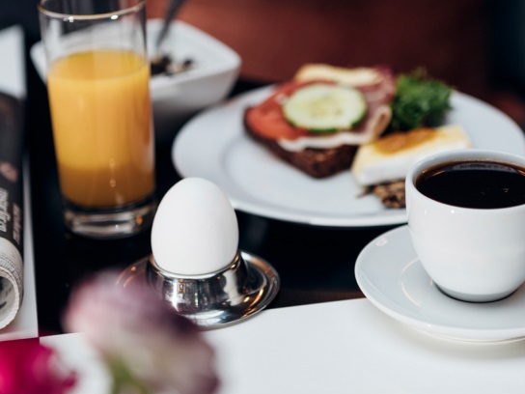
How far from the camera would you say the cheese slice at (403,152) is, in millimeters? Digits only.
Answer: 801
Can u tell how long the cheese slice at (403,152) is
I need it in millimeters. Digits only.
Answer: 74
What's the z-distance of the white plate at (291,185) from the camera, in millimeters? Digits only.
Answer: 809
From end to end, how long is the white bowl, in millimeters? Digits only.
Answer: 139
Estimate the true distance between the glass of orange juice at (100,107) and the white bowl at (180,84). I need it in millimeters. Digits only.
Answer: 139
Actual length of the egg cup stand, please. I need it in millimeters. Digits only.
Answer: 83
